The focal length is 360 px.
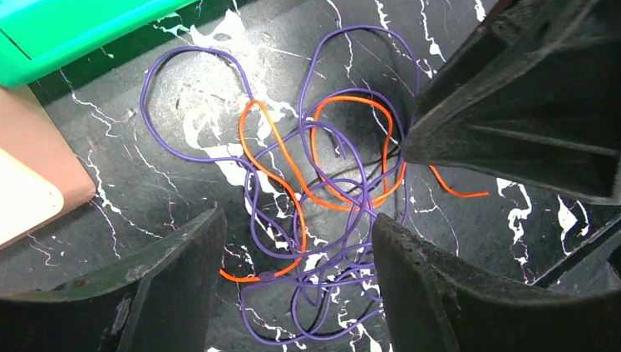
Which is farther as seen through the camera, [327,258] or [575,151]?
[327,258]

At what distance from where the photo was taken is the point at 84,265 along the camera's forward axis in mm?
179

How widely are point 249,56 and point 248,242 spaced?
0.334ft

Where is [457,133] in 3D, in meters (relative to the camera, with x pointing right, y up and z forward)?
(0.058, 0.017, 0.143)

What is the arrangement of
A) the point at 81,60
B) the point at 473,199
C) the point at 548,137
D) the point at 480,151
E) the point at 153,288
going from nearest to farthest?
1. the point at 153,288
2. the point at 548,137
3. the point at 480,151
4. the point at 81,60
5. the point at 473,199

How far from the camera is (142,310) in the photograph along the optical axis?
0.239ft

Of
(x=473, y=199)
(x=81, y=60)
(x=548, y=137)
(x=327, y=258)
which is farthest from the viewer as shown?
(x=473, y=199)

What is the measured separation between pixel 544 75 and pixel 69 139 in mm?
201

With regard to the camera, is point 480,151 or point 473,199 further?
point 473,199

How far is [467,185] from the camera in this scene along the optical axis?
0.234 metres

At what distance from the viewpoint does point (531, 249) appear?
252 mm

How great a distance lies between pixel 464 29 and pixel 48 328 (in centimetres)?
24.8

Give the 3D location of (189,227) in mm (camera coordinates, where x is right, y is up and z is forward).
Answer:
(-41, -17, 120)

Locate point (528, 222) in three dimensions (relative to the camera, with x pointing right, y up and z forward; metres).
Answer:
(0.150, -0.032, 0.249)

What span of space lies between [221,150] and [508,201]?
7.49 inches

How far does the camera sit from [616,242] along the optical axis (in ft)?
0.895

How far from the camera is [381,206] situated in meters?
0.220

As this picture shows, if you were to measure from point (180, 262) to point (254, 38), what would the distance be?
5.40 inches

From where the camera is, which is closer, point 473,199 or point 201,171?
point 201,171

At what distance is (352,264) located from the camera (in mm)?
216

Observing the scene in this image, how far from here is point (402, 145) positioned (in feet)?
0.537

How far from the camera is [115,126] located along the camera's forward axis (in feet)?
0.584

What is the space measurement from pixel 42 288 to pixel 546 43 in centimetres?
23.1
